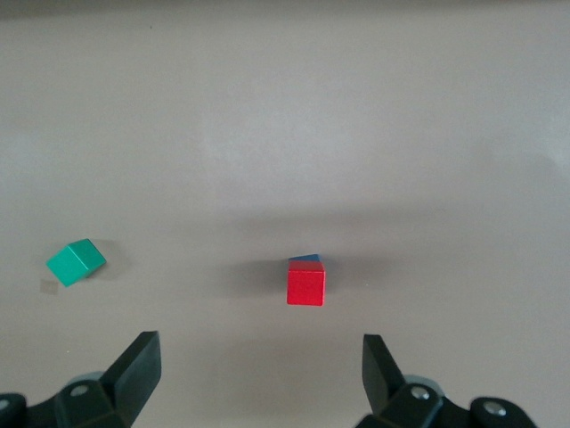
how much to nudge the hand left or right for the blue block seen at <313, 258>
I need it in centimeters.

6 centimeters to the right

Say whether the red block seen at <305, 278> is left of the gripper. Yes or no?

No

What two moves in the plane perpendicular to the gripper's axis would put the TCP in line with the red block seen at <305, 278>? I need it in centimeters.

4 centimeters to the right, 6 centimeters down

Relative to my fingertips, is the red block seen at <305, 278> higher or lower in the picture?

Higher

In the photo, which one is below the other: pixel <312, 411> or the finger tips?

Pixel <312, 411>

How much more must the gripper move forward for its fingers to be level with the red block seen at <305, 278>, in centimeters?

29 centimeters

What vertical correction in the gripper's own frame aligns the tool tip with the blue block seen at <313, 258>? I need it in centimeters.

5 centimeters down

